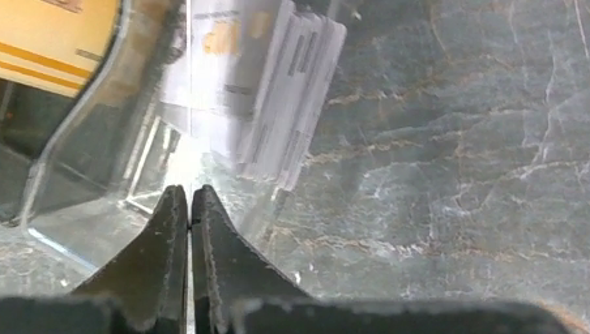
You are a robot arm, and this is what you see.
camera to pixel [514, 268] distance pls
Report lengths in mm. The camera's distance to pixel [514, 268] comes out to 228 millimetres.
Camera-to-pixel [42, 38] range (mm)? Relative to the camera, pixel [42, 38] sits at a depth of 217 millimetres.
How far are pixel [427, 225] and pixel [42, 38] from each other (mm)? Going straight from pixel [427, 225] to pixel [42, 38] covers 172 millimetres.
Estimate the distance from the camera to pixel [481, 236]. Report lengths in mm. The camera sees pixel [481, 236] at a depth of 230 millimetres.
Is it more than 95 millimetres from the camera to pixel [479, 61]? Yes
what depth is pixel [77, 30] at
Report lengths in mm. Pixel [77, 30] is at a depth of 224 millimetres.
